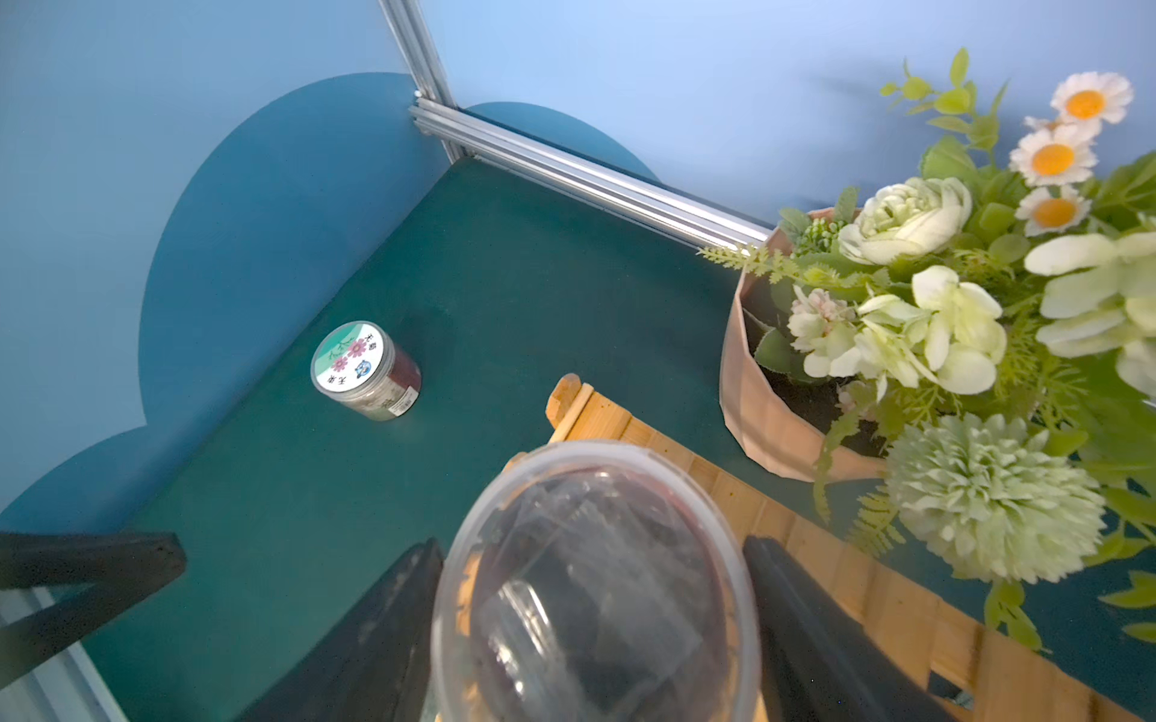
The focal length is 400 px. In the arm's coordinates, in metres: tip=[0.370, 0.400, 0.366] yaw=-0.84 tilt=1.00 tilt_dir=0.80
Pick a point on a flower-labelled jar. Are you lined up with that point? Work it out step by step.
Flower-labelled jar: at (363, 372)
Going straight down, the gripper lands at: (581, 569)
Error right in the image ≈ -0.258 m
Error up in the image ≈ 0.180 m
Image right, in the arm's axes = (cos(yaw), sin(yaw)) = (cos(-0.84), sin(-0.84)) = (0.667, -0.745)
Image up, in the arm's axes = (-sin(yaw), cos(yaw)) = (0.745, 0.667)
Move = error right × image right + error up × image up = -0.258 × (0.667, -0.745) + 0.180 × (0.745, 0.667) = (-0.038, 0.312) m
Target = tip + move = (0.370, 0.400) + (-0.038, 0.312) = (0.332, 0.712) m
Distance to move = √((-0.038)² + 0.312²) = 0.314 m
Lined up (within 0.02 m)? 0.314 ≥ 0.02, so no
